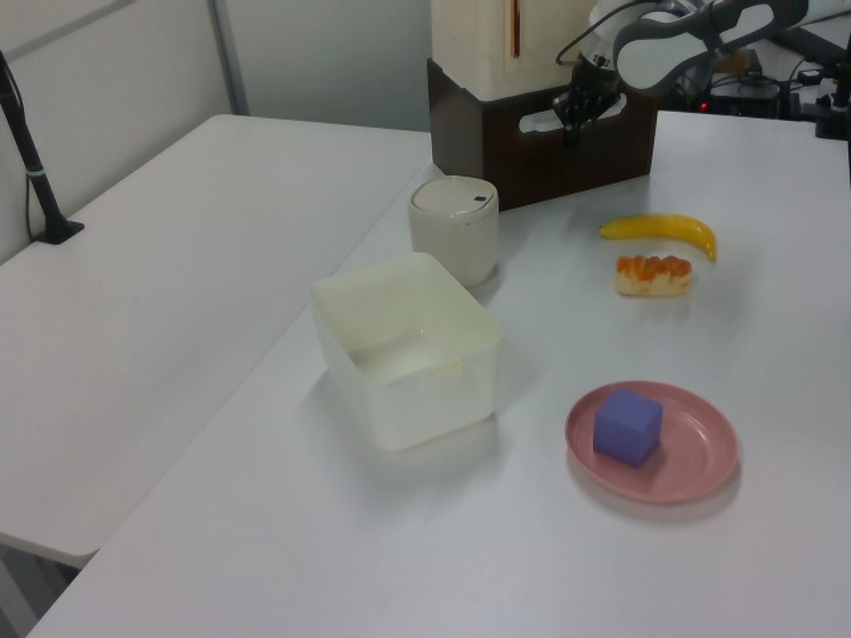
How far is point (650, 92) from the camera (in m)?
1.101
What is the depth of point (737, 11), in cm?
97.3
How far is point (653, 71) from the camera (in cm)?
106.7
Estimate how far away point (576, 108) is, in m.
1.336
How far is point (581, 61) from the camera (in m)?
1.254
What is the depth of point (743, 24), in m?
0.977
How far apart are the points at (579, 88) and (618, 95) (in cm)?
9.2
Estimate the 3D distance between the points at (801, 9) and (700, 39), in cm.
11.8
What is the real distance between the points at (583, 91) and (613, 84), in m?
0.051
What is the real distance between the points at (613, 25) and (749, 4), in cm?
23.7
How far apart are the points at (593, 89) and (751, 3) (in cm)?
33.2
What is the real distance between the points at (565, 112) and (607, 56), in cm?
13.6
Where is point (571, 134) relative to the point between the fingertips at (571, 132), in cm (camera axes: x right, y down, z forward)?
-0.2, 0.7, -1.1
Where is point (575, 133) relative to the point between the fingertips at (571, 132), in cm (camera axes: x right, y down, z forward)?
0.5, 0.5, -1.3
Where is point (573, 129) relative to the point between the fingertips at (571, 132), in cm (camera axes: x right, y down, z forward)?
0.0, 0.1, -2.3
